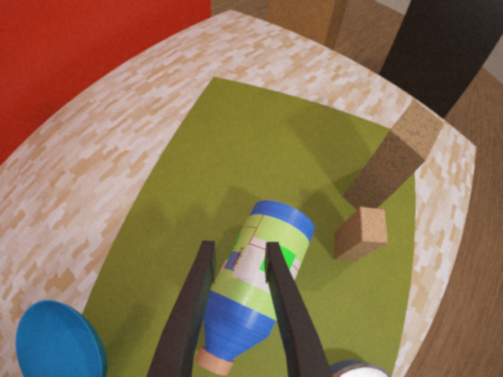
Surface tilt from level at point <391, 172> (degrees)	90
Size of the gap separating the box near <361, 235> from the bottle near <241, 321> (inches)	1.3
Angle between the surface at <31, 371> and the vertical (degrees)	17
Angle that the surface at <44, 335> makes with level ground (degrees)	55
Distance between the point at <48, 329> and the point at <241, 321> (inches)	8.3
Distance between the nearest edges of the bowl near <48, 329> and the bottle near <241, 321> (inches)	3.1
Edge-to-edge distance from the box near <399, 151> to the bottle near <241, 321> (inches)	2.9
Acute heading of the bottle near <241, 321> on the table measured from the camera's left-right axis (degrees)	65
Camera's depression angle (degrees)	62
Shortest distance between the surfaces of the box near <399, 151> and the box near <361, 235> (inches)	1.1
